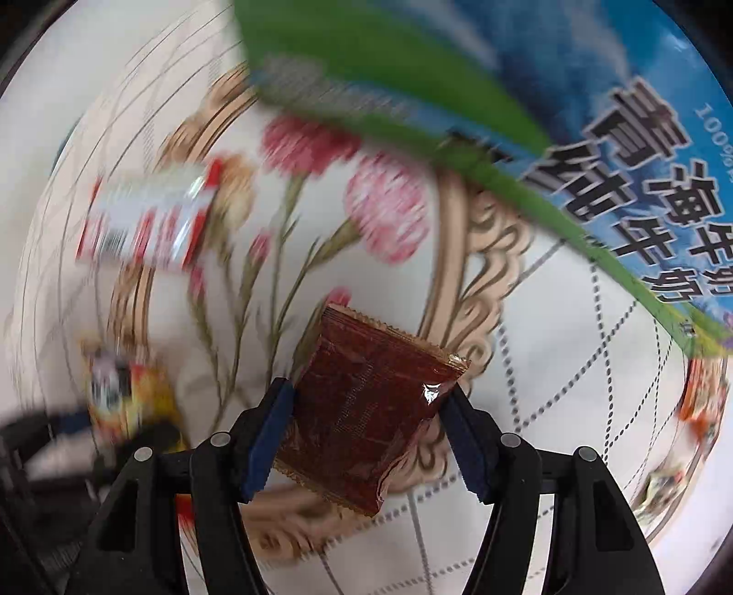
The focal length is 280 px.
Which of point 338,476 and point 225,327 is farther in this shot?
point 225,327

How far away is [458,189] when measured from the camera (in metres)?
0.122

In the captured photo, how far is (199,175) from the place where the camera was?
0.131 meters

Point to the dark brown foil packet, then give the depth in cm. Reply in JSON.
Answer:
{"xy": [367, 412], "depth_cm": 10.2}

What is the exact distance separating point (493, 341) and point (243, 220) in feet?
0.442

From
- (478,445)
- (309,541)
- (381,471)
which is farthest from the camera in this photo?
(309,541)

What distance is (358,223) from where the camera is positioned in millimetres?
126

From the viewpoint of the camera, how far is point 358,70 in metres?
0.078

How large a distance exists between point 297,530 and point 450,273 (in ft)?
0.554

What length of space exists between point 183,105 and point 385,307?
20.8 cm

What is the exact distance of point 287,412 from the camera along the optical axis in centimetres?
10.1

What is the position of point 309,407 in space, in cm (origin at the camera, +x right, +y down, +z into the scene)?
(-2.2, 3.9, 10.7)

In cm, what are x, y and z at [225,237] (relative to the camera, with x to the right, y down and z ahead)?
(-7.2, -3.8, 13.0)

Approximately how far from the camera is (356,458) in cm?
10.2

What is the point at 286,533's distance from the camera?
129 millimetres

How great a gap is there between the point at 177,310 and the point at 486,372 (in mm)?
162

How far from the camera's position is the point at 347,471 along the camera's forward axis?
0.103 metres

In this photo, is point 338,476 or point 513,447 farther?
point 338,476
